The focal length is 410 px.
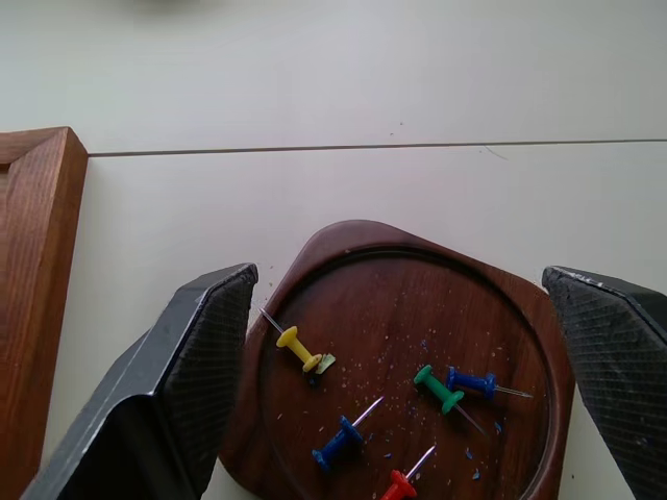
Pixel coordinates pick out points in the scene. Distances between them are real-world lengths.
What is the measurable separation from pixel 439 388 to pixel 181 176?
0.133 m

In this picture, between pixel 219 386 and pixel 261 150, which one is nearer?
pixel 219 386

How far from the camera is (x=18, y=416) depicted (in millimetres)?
112

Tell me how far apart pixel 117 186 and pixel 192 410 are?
5.29 inches

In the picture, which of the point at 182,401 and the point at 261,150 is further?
the point at 261,150

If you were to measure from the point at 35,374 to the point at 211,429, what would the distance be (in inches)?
3.33

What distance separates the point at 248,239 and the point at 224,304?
3.39 inches

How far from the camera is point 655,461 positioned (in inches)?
2.58

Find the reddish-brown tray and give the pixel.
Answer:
[344,236]

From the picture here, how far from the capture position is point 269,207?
0.172 m

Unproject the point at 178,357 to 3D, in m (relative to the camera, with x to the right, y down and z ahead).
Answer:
(-0.023, 0.017, 0.062)

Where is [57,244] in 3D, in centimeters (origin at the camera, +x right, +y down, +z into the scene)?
(-9.6, -0.2, 14.4)

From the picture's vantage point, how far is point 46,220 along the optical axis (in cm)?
14.1

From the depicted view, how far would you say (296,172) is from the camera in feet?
0.598

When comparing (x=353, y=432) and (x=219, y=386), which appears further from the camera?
(x=353, y=432)

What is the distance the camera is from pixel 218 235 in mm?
163

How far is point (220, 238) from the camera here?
0.534 feet

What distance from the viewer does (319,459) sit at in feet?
0.408
